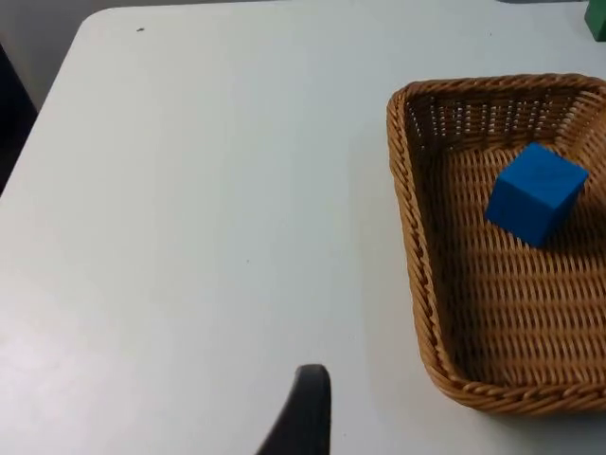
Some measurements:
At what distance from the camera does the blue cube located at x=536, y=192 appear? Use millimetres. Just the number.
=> 430
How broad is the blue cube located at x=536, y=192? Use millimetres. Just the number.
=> 63
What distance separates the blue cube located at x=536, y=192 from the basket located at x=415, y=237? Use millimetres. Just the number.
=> 99
